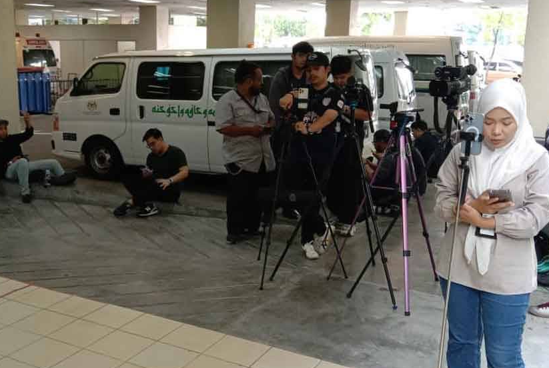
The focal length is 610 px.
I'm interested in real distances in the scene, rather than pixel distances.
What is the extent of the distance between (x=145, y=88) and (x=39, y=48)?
52.4 feet

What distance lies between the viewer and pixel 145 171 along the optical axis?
23.4 feet

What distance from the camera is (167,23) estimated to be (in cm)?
2445

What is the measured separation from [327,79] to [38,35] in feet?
75.0

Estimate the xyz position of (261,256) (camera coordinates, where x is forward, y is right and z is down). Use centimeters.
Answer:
(575, -12, 68)

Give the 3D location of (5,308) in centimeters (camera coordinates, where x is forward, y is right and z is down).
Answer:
(450, -202, 93)

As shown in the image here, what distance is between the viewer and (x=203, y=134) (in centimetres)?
759

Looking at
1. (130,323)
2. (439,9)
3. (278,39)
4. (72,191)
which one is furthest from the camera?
(278,39)

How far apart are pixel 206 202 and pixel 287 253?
186 cm

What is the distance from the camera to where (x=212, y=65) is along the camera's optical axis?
7.57m

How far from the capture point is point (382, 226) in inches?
264

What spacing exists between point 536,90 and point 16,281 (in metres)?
4.72

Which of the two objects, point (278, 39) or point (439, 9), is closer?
point (439, 9)

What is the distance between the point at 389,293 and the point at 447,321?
64.8 inches

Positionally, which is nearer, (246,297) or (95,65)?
(246,297)

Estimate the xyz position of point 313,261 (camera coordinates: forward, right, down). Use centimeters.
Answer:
(562, 36, 71)

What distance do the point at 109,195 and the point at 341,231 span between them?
3107 mm

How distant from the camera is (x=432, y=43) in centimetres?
1084

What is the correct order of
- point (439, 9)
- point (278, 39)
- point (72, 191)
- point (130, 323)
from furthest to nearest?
1. point (278, 39)
2. point (439, 9)
3. point (72, 191)
4. point (130, 323)

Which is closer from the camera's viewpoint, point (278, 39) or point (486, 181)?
point (486, 181)

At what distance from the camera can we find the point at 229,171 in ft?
19.6

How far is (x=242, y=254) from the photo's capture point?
581 centimetres

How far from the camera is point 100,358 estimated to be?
12.4ft
